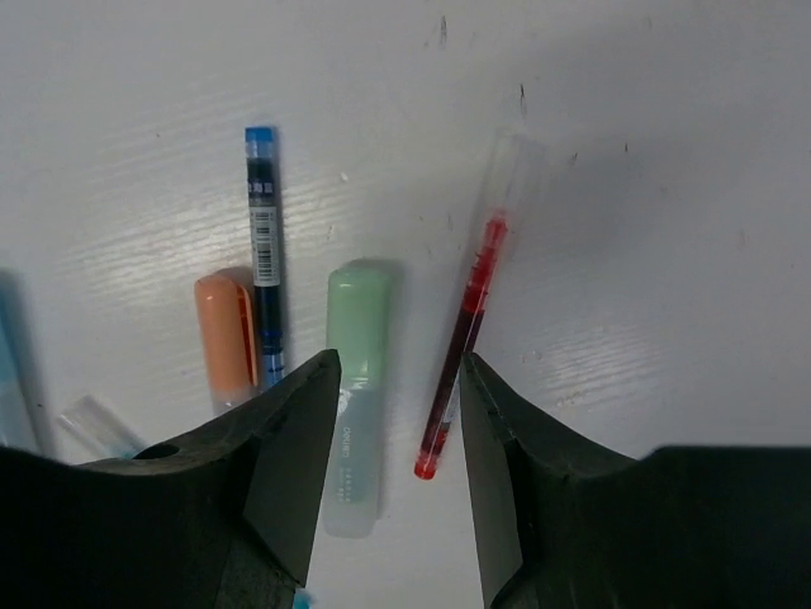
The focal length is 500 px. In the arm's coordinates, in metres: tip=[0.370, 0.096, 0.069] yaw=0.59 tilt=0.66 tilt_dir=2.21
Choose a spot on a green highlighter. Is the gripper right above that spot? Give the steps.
Green highlighter: pixel (357, 368)
Where the gripper would land: (407, 321)
Gap right in the image ~ -0.019 m
Gap up in the image ~ -0.018 m
Image right, in the arm's axes = (cos(yaw), sin(yaw)) = (cos(0.59), sin(0.59)) = (0.831, 0.556)
Image up, in the arm's axes = (-sin(yaw), cos(yaw)) = (-0.556, 0.831)
Move = gap right * image right + gap up * image up = -0.019 * (0.831, 0.556) + (-0.018) * (-0.556, 0.831) = (-0.006, -0.026) m
Goal = tip + move = (0.370, 0.096) + (-0.006, -0.026) = (0.364, 0.070) m
Distance to move = sqrt((-0.006)**2 + (-0.026)**2) = 0.027 m
Lined up (within 0.02 m)? 0.027 >= 0.02, so no
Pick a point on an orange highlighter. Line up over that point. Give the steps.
Orange highlighter: pixel (226, 336)
Where the gripper would land: (407, 321)
Gap right in the image ~ -0.067 m
Gap up in the image ~ -0.003 m
Image right, in the arm's axes = (cos(yaw), sin(yaw)) = (cos(0.59), sin(0.59)) = (0.831, 0.556)
Image up, in the arm's axes = (-sin(yaw), cos(yaw)) = (-0.556, 0.831)
Move = gap right * image right + gap up * image up = -0.067 * (0.831, 0.556) + (-0.003) * (-0.556, 0.831) = (-0.054, -0.040) m
Goal = tip + move = (0.370, 0.096) + (-0.054, -0.040) = (0.316, 0.056) m
Distance to move = sqrt((-0.054)**2 + (-0.040)**2) = 0.067 m
Lined up to begin with (within 0.02 m)? 0.067 >= 0.02, so no
